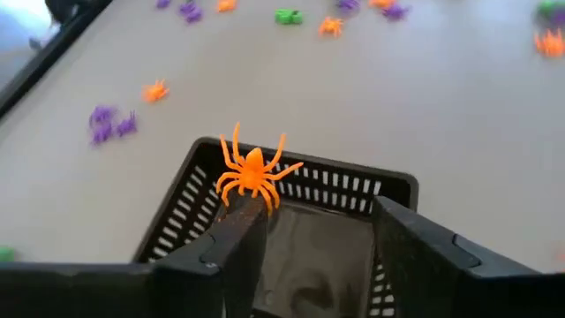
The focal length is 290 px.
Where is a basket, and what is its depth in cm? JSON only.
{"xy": [332, 185], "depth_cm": 20.3}
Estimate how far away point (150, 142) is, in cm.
29.8
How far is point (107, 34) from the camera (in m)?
0.417
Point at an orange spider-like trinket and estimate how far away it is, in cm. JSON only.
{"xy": [330, 26], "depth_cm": 34.8}
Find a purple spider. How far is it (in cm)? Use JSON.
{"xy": [126, 127], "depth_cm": 31.3}
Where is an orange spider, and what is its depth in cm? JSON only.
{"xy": [155, 91], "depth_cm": 33.4}
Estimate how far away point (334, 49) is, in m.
0.330
